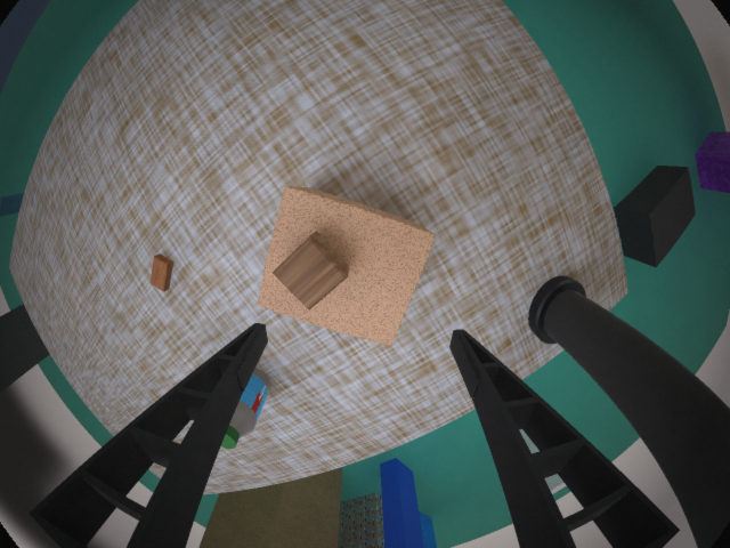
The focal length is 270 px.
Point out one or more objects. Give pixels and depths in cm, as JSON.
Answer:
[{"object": "box", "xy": [367, 252], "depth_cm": 19.2}, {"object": "bottle", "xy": [248, 409], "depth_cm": 25.8}, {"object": "block", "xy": [313, 271], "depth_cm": 16.7}]

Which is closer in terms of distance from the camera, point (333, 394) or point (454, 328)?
point (454, 328)

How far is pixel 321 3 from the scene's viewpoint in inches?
7.66

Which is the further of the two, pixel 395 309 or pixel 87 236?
pixel 87 236

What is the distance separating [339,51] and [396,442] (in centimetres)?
51.0

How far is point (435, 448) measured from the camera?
5.286ft

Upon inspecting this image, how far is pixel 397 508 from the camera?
4.062ft

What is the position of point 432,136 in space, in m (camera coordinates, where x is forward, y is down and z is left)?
(0.244, -0.137, -0.067)

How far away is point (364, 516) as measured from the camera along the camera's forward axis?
5.255 ft

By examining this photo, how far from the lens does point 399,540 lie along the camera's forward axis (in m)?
1.018

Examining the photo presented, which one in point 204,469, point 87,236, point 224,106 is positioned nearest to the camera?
point 204,469

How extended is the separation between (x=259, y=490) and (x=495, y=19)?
6.538ft

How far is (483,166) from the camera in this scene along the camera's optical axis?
252 millimetres

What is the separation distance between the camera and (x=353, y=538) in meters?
1.436

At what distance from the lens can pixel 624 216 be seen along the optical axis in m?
1.061

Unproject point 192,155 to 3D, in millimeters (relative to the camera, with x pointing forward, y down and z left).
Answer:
(244, -131, 192)

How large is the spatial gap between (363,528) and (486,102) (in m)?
2.516

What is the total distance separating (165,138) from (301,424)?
418 mm
